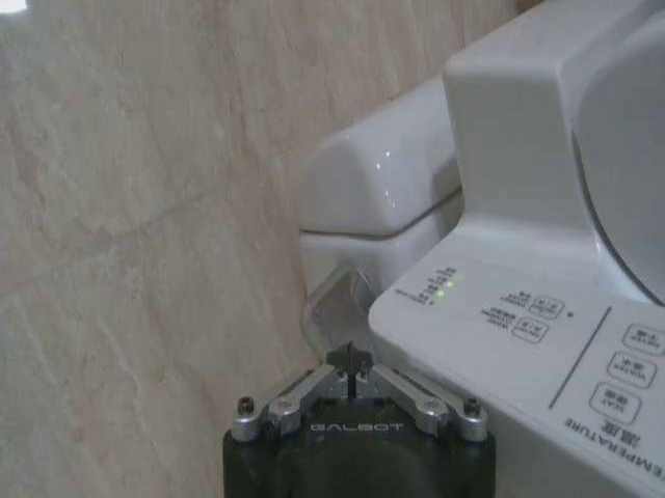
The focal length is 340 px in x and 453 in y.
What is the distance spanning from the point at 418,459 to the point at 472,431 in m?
0.023

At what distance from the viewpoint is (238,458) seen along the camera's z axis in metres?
0.114

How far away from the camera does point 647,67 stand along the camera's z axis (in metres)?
0.138

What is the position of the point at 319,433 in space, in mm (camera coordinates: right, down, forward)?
(-6, 49, 126)

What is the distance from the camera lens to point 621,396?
0.390 ft

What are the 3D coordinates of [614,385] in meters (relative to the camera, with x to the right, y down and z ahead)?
(0.103, 0.035, 0.122)

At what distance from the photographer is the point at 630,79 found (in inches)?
5.70

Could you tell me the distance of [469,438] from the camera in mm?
121

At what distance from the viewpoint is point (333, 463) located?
0.112 metres

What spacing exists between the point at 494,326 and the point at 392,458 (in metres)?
0.110

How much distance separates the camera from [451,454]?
0.382ft

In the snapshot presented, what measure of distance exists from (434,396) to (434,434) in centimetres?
1.3

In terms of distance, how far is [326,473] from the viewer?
0.356ft

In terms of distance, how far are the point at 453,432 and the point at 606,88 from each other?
0.452 feet

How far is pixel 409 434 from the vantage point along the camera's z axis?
12.4 cm

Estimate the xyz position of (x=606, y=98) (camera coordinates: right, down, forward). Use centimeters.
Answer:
(12.7, -5.7, 15.5)
